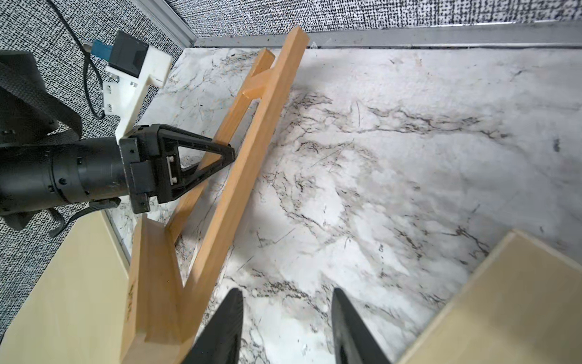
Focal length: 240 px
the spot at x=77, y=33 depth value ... 0.407 m.
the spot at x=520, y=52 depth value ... 0.176 m.
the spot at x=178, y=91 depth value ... 0.473 m.
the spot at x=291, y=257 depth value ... 0.209 m.
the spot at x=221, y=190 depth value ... 0.286 m.
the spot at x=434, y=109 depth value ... 0.192 m.
